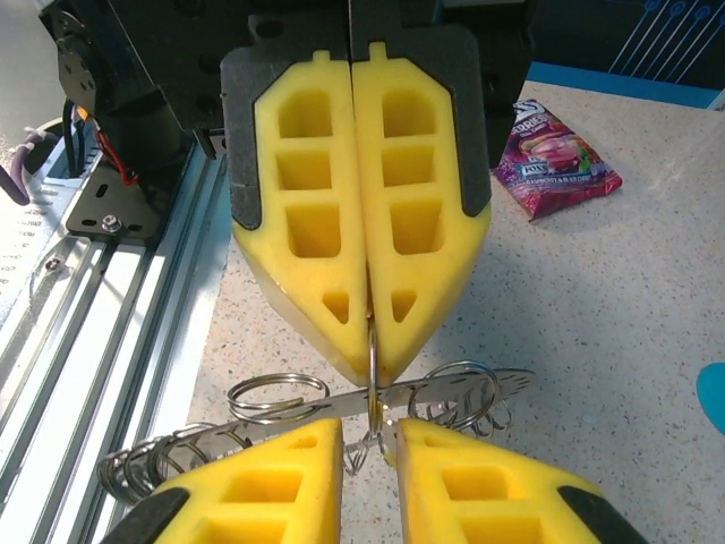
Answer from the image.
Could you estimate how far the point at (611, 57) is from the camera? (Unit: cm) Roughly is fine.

64

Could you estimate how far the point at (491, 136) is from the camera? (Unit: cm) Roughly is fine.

14

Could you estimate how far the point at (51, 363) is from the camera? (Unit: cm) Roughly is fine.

29

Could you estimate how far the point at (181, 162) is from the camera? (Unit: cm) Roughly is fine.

39

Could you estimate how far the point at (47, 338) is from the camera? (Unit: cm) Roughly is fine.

30

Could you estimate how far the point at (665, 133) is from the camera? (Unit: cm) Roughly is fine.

57

